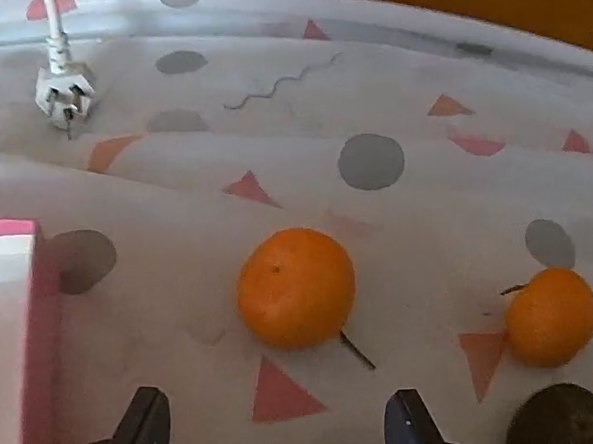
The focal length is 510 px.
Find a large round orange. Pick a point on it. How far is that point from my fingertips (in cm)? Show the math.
Where the fingertips would meet: at (274, 395), depth ~ 13.1 cm
Large round orange: at (300, 283), depth ~ 15.7 cm
Forward = object depth - fingertip depth = 15.7 - 13.1 = 2.6 cm
Right of the fingertips ~ 0.8 cm
Down from the fingertips ~ -2.9 cm
Distance = sqrt(forward**2 + right**2 + down**2) = sqrt(2.6**2 + 0.8**2 + (-2.9)**2) = 4.0 cm
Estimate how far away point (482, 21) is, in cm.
32.2
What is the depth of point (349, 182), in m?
0.23
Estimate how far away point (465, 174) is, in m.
0.23
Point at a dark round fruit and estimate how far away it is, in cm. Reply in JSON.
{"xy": [564, 432], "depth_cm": 14.3}
